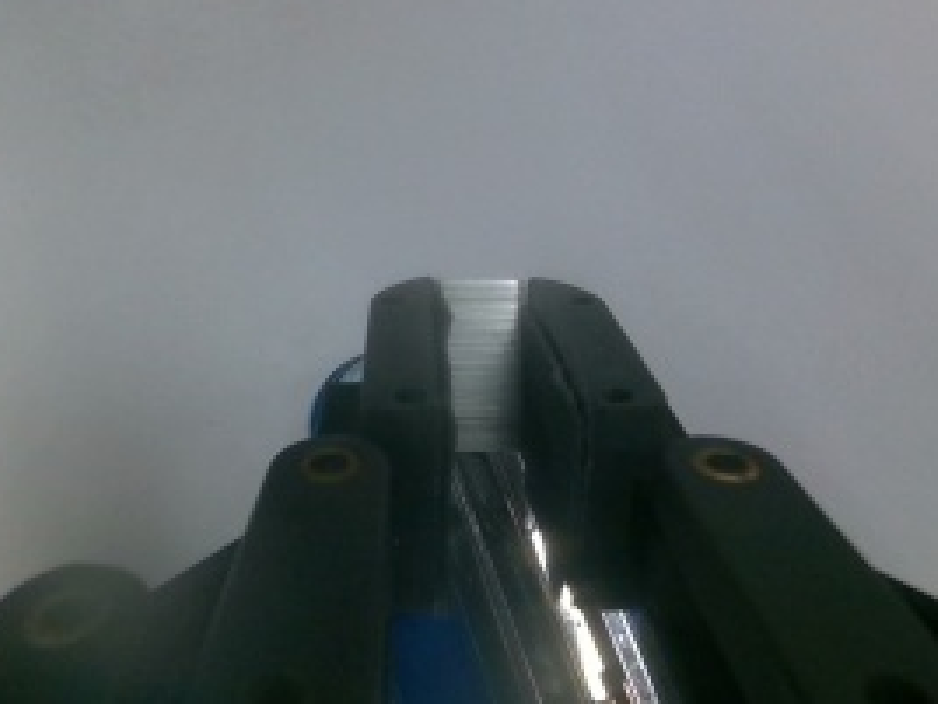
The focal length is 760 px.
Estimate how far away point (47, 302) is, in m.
0.172
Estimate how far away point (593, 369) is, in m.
0.081
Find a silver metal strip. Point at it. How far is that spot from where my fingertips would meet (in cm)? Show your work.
Where the fingertips would meet: at (472, 340), depth ≈ 11.2 cm
Silver metal strip: at (477, 380), depth ≈ 10.2 cm
Forward = object depth - fingertip depth = 10.2 - 11.2 = -1.0 cm
Right of the fingertips ≈ 0.0 cm
Down from the fingertips ≈ 0.5 cm
Total distance = √(forward² + right² + down²) = √((-1.0)² + 0.0² + 0.5²) = 1.1 cm
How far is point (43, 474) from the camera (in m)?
0.155
